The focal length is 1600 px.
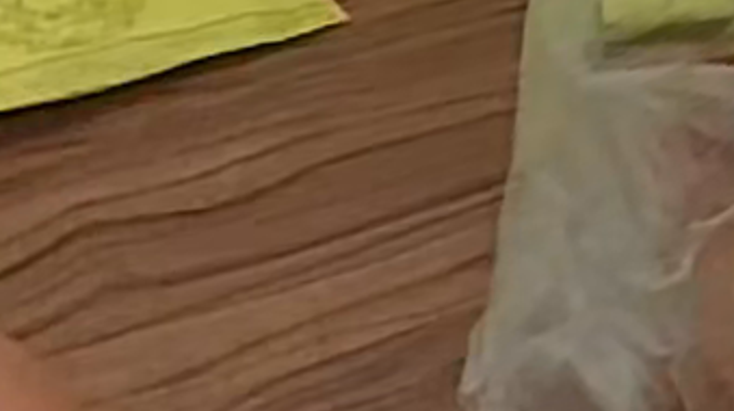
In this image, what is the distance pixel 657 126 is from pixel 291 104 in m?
0.211

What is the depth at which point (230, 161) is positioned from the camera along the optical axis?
0.514 meters

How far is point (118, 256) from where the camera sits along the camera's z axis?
0.487 metres

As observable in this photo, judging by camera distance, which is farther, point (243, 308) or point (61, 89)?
point (61, 89)

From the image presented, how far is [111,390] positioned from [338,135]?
0.118 meters

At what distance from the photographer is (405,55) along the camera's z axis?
1.767 ft

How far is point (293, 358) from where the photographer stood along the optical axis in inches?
17.90

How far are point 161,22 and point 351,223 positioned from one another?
0.355 feet

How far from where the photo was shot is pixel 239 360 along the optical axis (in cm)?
45.6

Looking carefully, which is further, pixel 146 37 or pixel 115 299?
pixel 146 37

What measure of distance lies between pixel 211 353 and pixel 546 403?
0.113m

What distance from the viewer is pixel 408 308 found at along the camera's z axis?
0.460m

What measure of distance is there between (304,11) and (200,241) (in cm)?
10.6

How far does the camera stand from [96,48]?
0.530 metres

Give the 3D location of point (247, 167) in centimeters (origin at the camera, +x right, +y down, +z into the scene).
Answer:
(-3.8, -1.2, 51.2)

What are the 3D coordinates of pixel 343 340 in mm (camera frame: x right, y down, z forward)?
(-7, 39, 456)

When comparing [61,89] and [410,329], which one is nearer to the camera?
[410,329]

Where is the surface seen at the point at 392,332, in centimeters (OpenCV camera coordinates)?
(0.7, 3.6, 45.5)

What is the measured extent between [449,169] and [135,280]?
10.2 cm

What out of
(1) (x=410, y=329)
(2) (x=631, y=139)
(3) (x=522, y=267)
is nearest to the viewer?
(2) (x=631, y=139)

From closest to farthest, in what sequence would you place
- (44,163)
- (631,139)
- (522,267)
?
(631,139), (522,267), (44,163)

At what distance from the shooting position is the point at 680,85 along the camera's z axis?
337 mm

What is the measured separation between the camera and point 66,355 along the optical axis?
45.8cm
